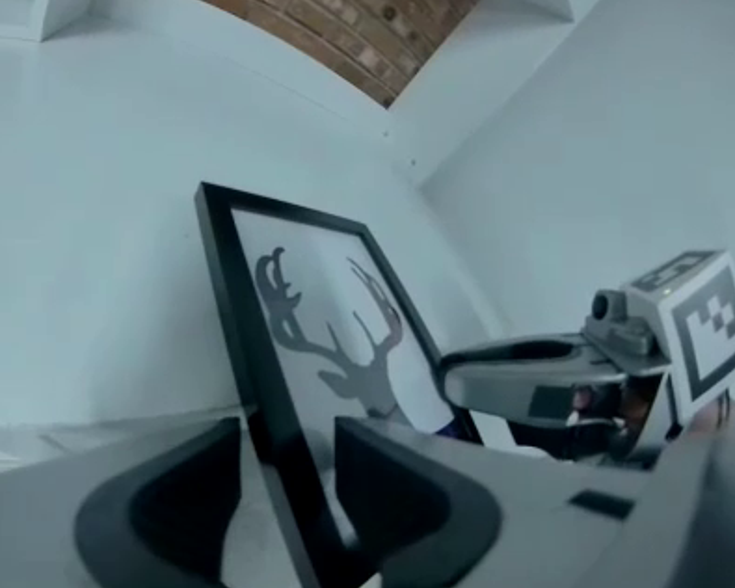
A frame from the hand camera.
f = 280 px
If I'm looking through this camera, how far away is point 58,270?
0.07 metres
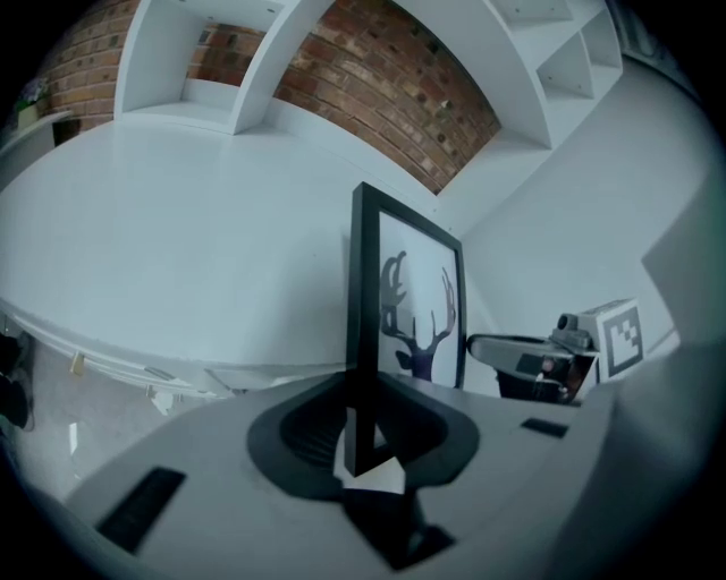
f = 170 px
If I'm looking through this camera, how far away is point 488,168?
0.47 metres
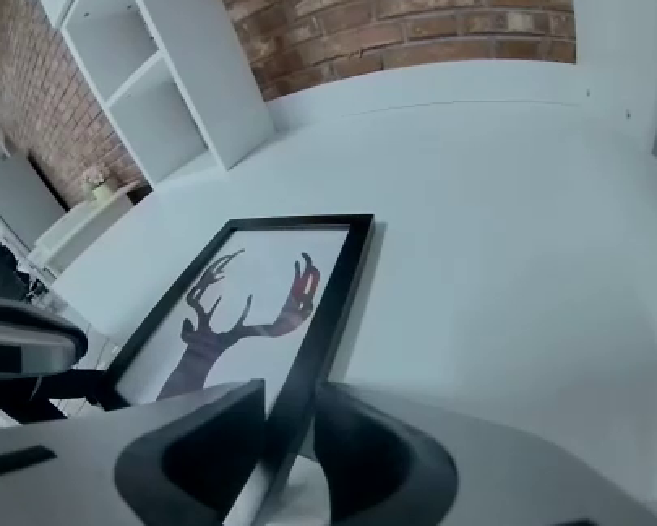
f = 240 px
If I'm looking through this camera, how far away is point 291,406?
0.11 metres
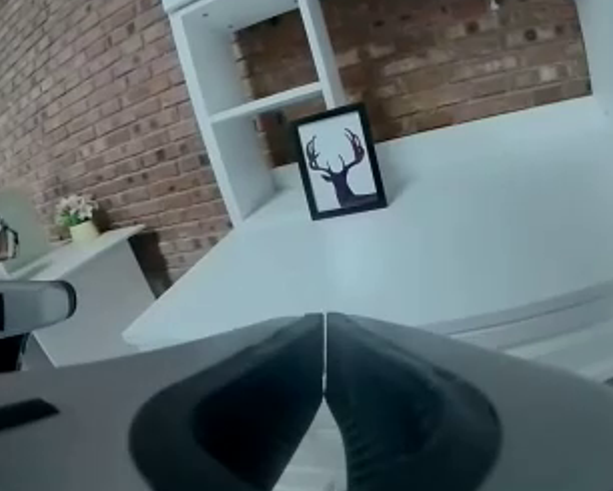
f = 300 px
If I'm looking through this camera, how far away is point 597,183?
0.34 metres
